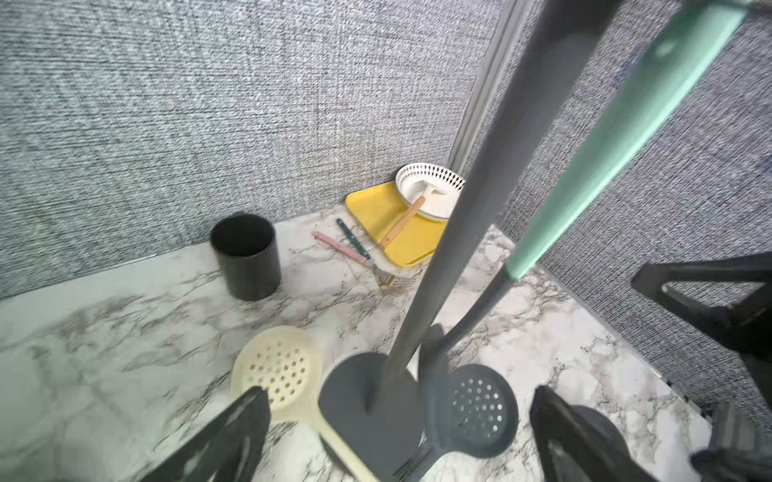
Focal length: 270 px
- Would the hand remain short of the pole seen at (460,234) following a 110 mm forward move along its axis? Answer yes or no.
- No.
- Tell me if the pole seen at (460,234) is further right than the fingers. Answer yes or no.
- Yes.
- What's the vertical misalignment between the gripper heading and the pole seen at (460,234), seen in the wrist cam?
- Up 37 mm.
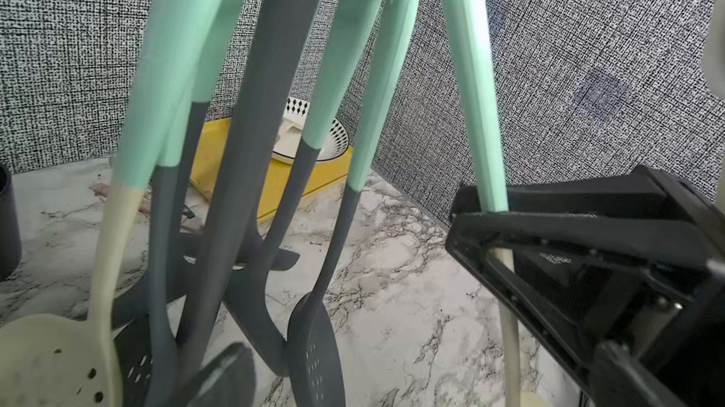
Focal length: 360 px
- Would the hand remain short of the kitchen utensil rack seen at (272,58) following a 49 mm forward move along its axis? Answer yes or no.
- Yes.
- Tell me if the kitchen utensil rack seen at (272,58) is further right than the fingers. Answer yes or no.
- No.
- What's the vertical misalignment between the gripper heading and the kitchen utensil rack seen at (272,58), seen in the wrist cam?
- Up 55 mm.
